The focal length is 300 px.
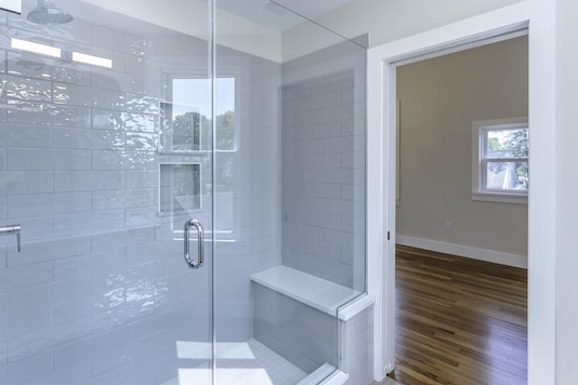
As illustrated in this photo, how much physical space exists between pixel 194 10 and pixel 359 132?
1400 millimetres

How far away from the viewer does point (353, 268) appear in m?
2.22

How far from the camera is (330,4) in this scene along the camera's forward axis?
2.20m

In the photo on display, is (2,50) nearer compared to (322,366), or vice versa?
(2,50)

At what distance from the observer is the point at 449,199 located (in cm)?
453

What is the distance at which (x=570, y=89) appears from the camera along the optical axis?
4.12 feet

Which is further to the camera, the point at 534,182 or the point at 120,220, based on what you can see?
the point at 120,220

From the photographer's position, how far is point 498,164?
4137 mm

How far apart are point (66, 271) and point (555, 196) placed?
2.44 metres

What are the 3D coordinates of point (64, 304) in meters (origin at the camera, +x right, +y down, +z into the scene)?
(-1.19, 0.59, 1.67)

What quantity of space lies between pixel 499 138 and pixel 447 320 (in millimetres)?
2832

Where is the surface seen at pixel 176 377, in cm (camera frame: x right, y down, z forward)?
(-71, 118, 198)

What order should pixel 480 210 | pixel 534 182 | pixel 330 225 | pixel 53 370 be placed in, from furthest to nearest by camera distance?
pixel 480 210, pixel 330 225, pixel 53 370, pixel 534 182

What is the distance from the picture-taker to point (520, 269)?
376cm

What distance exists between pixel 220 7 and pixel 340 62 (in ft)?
3.08

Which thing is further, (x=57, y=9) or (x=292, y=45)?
(x=292, y=45)

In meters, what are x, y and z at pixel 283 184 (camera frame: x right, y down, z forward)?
(-0.05, -0.07, 2.63)

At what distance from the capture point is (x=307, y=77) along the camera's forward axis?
8.07 ft

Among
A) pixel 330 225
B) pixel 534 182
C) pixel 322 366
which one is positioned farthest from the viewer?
pixel 330 225

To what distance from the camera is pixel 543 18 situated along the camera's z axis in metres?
1.30

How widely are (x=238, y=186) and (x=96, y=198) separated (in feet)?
3.13

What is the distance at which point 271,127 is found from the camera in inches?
99.9

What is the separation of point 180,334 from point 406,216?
13.4 feet
